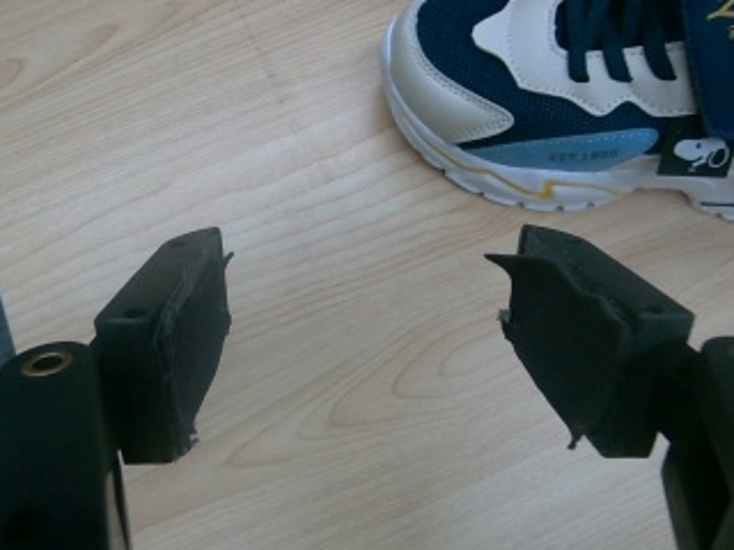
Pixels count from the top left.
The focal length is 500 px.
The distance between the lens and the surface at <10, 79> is 0.238m.
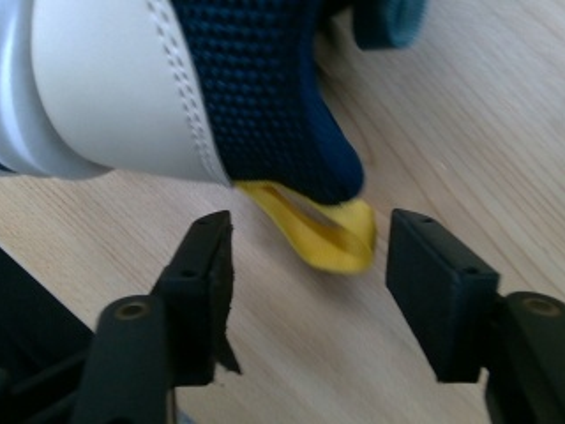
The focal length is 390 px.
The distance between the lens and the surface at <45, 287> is 0.148m.
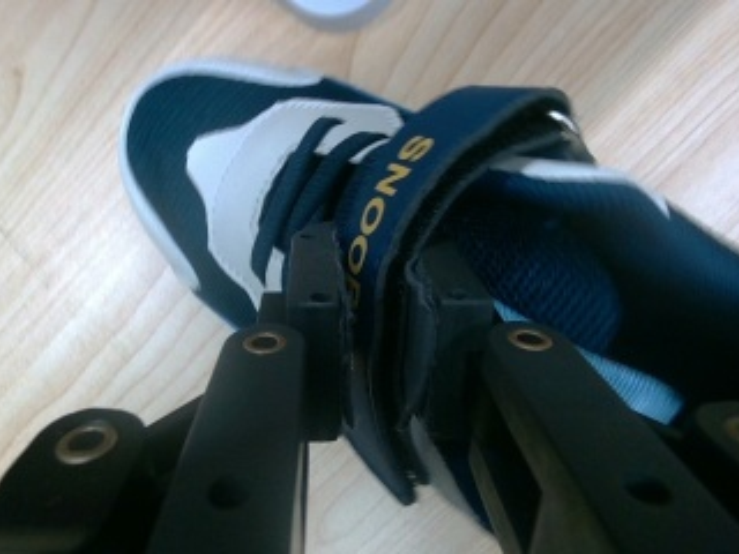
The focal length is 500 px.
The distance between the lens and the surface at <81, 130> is 0.198m.
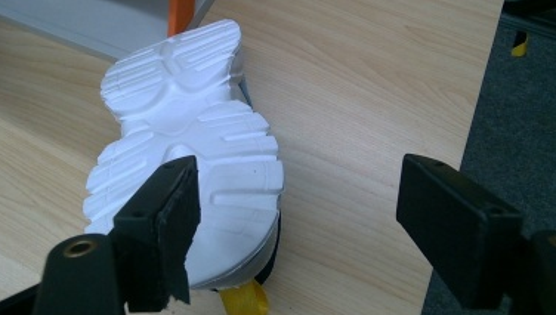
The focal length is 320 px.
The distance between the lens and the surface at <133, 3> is 0.302m.
